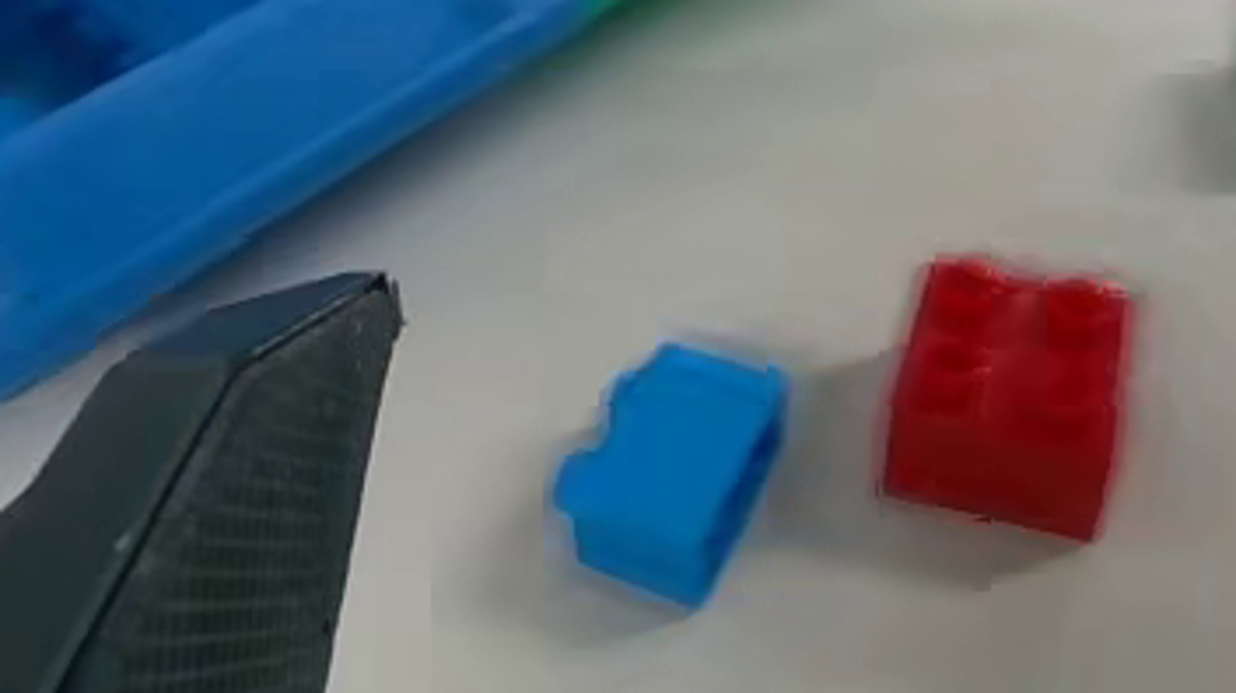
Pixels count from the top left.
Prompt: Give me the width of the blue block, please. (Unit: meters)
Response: 0.025

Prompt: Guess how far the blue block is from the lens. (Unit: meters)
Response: 0.186

